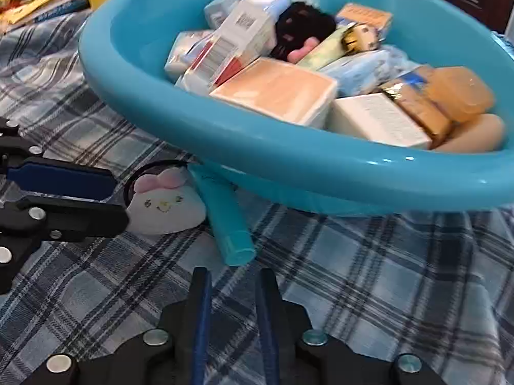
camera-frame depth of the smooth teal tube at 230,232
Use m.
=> 0.166 meters.
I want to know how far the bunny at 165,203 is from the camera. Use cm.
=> 17.1 centimeters.
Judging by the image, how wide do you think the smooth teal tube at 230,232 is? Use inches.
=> 0.7 inches.
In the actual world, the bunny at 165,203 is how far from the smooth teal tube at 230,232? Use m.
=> 0.039 meters.
